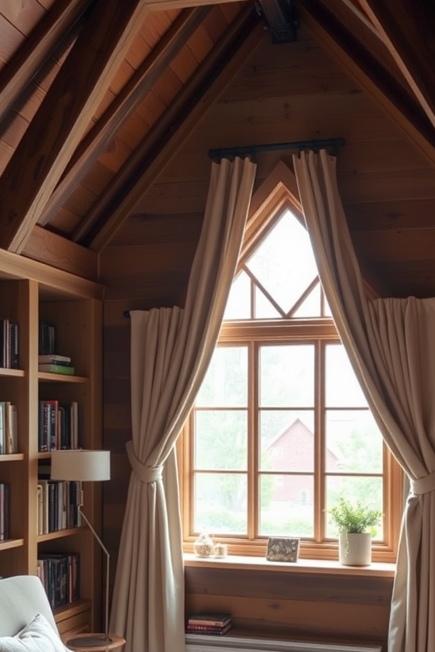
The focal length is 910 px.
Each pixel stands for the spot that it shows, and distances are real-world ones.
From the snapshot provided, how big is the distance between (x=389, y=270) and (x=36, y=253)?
1759 mm

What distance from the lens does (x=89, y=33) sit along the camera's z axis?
3.77 meters

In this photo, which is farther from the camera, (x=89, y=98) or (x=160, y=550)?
(x=160, y=550)

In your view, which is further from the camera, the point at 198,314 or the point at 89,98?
the point at 198,314

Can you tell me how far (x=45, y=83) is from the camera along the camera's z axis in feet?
12.8

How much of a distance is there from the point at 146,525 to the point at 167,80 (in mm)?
2290

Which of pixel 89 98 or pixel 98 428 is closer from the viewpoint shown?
pixel 89 98

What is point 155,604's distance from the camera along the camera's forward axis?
15.1 feet

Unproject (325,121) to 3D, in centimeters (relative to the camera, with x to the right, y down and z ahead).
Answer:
(55, -105, 476)

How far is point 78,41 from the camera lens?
12.5 feet

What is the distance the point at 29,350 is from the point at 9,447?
0.47 meters

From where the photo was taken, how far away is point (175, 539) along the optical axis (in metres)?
4.71

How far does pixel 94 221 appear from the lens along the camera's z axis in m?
4.97

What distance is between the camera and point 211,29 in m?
4.68

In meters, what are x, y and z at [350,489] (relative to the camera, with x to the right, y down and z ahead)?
(0.70, 0.86, 4.76)

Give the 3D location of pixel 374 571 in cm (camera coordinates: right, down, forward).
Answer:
(77, 121, 444)

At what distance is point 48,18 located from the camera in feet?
12.0

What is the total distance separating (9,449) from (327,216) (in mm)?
1940

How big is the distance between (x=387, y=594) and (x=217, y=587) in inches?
34.6

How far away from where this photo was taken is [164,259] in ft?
16.4

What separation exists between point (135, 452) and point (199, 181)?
1497mm
